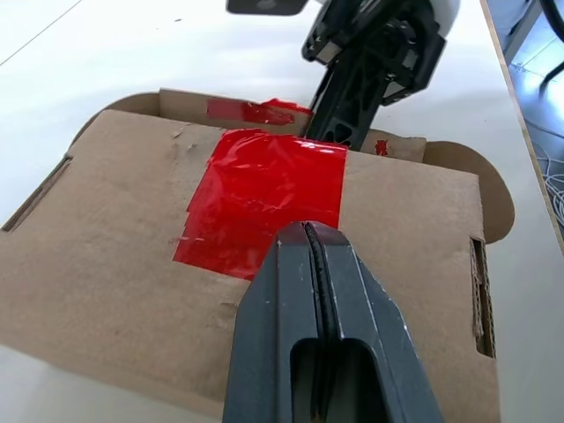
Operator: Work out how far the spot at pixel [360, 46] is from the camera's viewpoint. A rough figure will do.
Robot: 15 centimetres
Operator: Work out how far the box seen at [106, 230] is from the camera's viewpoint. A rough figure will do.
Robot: 11 centimetres
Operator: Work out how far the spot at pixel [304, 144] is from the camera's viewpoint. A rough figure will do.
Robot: 13 centimetres
